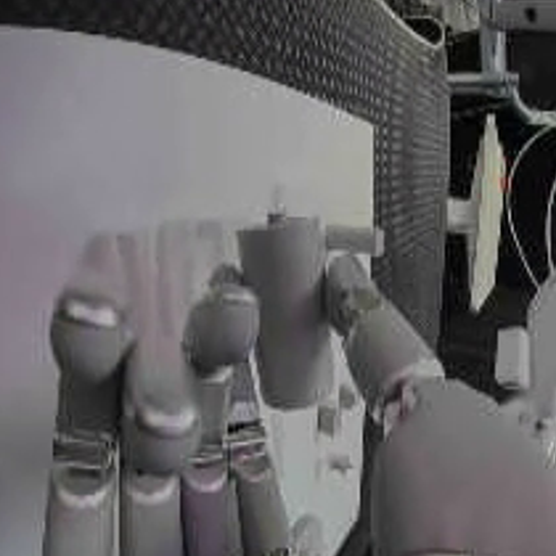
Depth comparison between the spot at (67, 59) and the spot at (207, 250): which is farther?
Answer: the spot at (207, 250)
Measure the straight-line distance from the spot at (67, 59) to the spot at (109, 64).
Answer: 1.9 centimeters
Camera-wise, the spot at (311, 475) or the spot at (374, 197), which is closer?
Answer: the spot at (311, 475)
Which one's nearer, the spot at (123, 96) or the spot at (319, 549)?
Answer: the spot at (123, 96)
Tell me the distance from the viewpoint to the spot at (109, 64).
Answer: 13.2 centimeters
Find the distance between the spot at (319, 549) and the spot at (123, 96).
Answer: 31.5 centimeters
